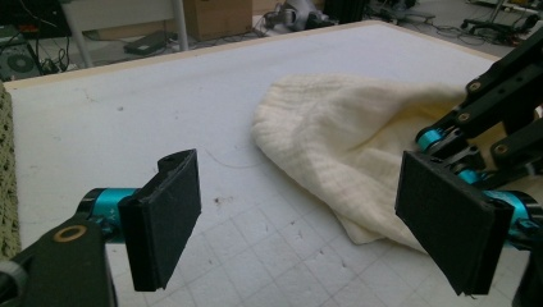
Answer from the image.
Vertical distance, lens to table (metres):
0.148
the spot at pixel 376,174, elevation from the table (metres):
0.016
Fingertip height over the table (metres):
0.070
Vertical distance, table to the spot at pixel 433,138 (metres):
0.046
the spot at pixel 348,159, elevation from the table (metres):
0.017
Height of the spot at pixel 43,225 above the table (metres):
0.000
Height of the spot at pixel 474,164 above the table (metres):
0.045
